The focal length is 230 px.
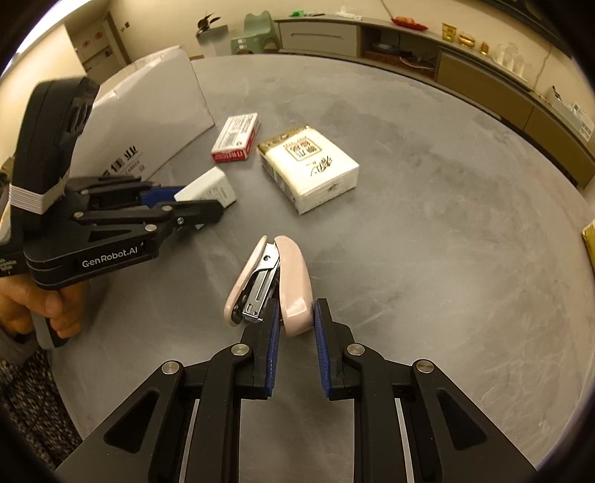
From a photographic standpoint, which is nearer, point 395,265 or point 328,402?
point 328,402

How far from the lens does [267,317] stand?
0.097m

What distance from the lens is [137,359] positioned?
0.132 m

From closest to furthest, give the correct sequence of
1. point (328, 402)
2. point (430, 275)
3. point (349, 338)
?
point (349, 338), point (328, 402), point (430, 275)

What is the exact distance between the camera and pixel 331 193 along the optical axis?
16.9 centimetres

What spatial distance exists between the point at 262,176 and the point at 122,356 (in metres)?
0.202

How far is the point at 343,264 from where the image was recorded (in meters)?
0.150

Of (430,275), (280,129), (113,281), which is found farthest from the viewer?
(280,129)

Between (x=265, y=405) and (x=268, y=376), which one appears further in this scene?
(x=265, y=405)

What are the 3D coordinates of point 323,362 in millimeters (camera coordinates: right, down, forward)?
(11, 43, 76)

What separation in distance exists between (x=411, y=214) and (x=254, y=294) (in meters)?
0.130

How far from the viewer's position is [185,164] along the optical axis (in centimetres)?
22.5

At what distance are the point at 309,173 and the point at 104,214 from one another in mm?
137

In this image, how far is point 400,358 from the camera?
0.383ft

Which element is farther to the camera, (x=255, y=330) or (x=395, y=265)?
(x=395, y=265)

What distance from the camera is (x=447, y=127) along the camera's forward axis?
0.212m

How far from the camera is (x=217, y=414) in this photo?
4.5cm

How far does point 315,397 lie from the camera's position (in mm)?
114

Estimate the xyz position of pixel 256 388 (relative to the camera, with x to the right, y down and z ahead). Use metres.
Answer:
(-0.012, 0.045, 0.062)

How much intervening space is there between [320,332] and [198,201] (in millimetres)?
120

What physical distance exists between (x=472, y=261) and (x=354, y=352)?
13.3 centimetres

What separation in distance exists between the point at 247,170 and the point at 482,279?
22.2 cm

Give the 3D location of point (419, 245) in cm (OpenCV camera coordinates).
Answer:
(9.1, 0.1, 14.9)
